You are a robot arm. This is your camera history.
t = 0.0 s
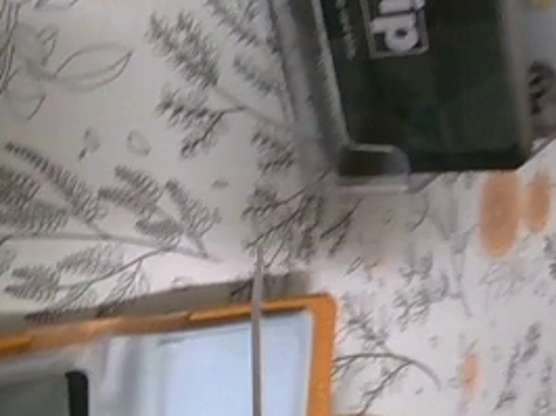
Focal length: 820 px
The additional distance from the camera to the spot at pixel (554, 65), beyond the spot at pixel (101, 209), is 3.9 cm.
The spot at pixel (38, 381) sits 15.5 cm from the camera.
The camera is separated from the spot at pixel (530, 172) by 36.3 cm.
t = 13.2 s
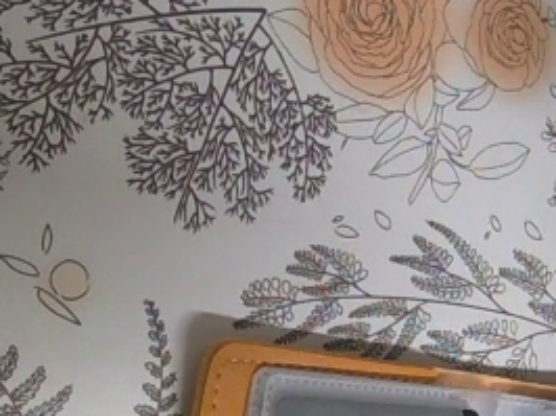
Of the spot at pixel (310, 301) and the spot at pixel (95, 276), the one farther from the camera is the spot at pixel (310, 301).
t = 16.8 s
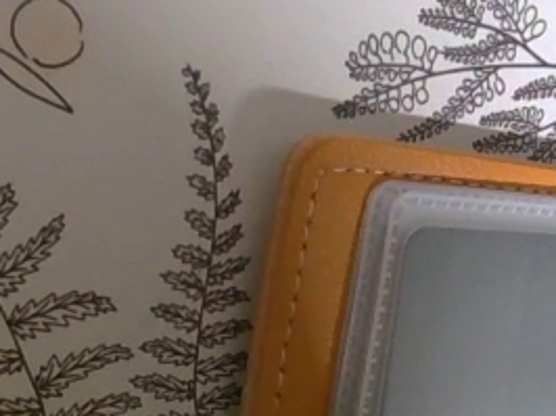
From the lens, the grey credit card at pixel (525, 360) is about 10.7 cm away.
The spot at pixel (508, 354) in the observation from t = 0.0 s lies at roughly 36.1 cm from the camera.
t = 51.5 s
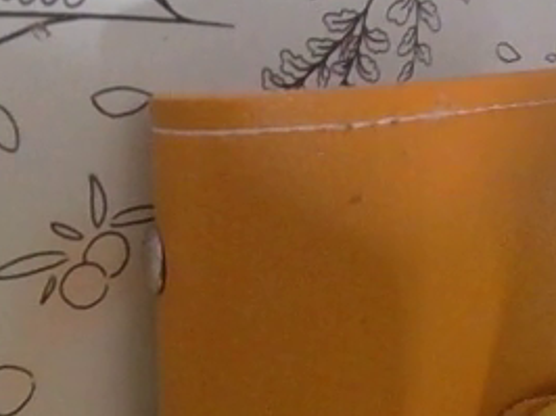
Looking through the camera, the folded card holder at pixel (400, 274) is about 8.7 cm away.
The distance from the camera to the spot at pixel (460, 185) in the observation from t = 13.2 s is 19.5 cm.
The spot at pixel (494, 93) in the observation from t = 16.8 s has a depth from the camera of 11.0 cm.
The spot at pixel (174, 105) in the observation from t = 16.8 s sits 8.9 cm from the camera.
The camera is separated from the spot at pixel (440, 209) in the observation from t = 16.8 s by 9.7 cm.
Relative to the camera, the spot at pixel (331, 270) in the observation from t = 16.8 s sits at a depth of 9.3 cm.
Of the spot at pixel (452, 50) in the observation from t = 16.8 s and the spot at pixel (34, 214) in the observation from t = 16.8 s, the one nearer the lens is the spot at pixel (34, 214) in the observation from t = 16.8 s.
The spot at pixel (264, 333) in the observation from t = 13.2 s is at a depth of 16.6 cm.
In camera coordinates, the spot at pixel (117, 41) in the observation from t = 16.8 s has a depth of 8.5 cm.
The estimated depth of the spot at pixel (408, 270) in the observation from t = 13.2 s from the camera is 18.6 cm.
